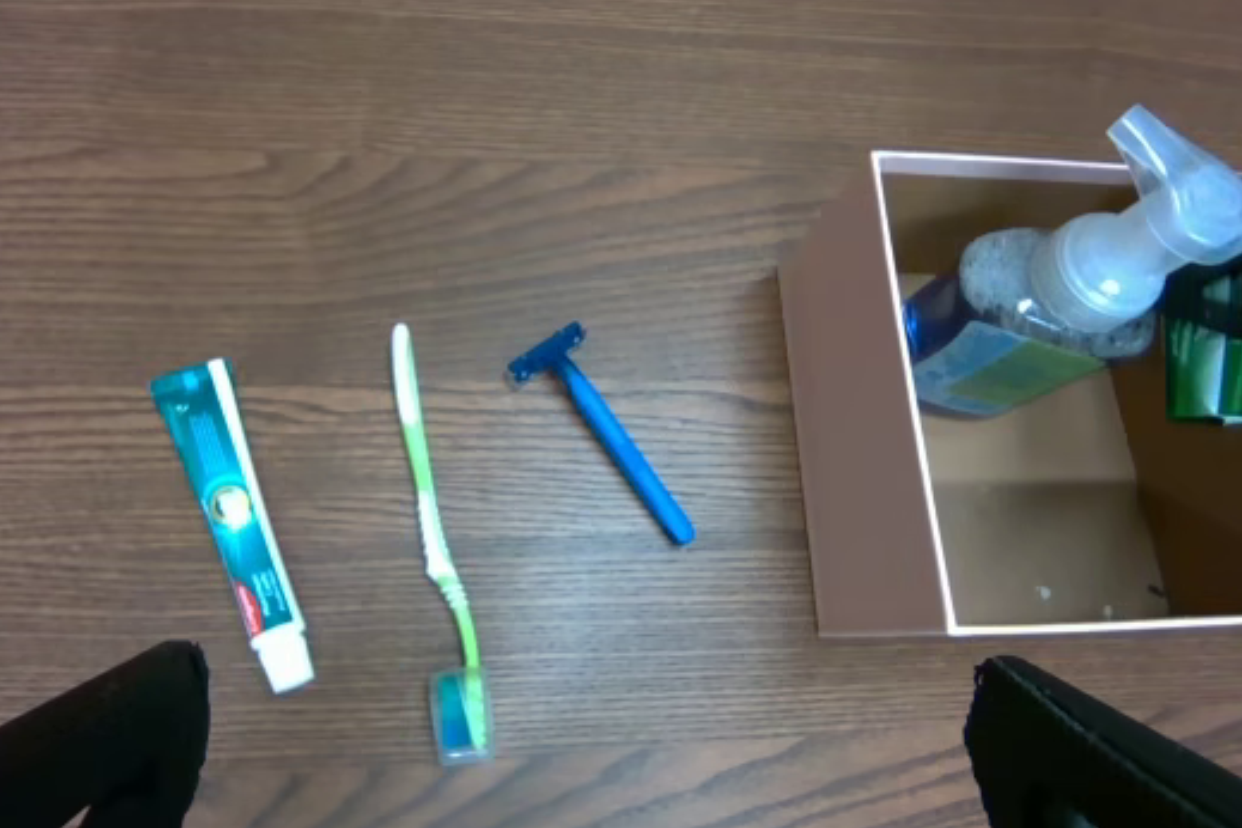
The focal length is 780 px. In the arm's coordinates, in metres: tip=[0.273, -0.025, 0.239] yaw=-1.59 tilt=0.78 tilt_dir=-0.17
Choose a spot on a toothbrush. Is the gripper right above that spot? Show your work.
Toothbrush: at (460, 695)
Spot straight below the gripper: (501, 663)
Offset right in the picture: about -0.016 m
Offset up in the picture: about -0.012 m
Picture right, in the arm's axes = (cos(yaw), sin(yaw)) = (cos(-1.59), sin(-1.59)) = (-0.019, -1.000)
Picture up, in the arm's axes = (-sin(yaw), cos(yaw)) = (1.000, -0.019)
Move = offset right * picture right + offset up * picture up = -0.016 * (-0.019, -1.000) + (-0.012) * (1.000, -0.019) = (-0.012, 0.016) m
Goal = tip + move = (0.273, -0.025) + (-0.012, 0.016) = (0.261, -0.009) m
Distance to move = sqrt((-0.012)^2 + 0.016^2) = 0.02000 m
Lined up (within 0.02 m)? 0.02000 >= 0.02, so no
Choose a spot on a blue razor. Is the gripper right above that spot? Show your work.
Blue razor: at (546, 357)
Spot straight below the gripper: (501, 663)
Offset right in the picture: about 0.014 m
Offset up in the picture: about 0.134 m
Picture right, in the arm's axes = (cos(yaw), sin(yaw)) = (cos(-1.59), sin(-1.59)) = (-0.019, -1.000)
Picture up, in the arm's axes = (-sin(yaw), cos(yaw)) = (1.000, -0.019)
Move = offset right * picture right + offset up * picture up = 0.014 * (-0.019, -1.000) + 0.134 * (1.000, -0.019) = (0.134, -0.017) m
Goal = tip + move = (0.273, -0.025) + (0.134, -0.017) = (0.407, -0.042) m
Distance to move = sqrt(0.134^2 + (-0.017)^2) = 0.135 m
Lined up (within 0.02 m)? 0.135 >= 0.02, so no
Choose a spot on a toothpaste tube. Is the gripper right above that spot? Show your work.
Toothpaste tube: at (195, 391)
Spot straight below the gripper: (501, 663)
Offset right in the picture: about -0.137 m
Offset up in the picture: about 0.110 m
Picture right, in the arm's axes = (cos(yaw), sin(yaw)) = (cos(-1.59), sin(-1.59)) = (-0.019, -1.000)
Picture up, in the arm's axes = (-sin(yaw), cos(yaw)) = (1.000, -0.019)
Move = offset right * picture right + offset up * picture up = -0.137 * (-0.019, -1.000) + 0.110 * (1.000, -0.019) = (0.113, 0.135) m
Goal = tip + move = (0.273, -0.025) + (0.113, 0.135) = (0.386, 0.110) m
Distance to move = sqrt(0.113^2 + 0.135^2) = 0.176 m
Lined up (within 0.02 m)? 0.176 >= 0.02, so no
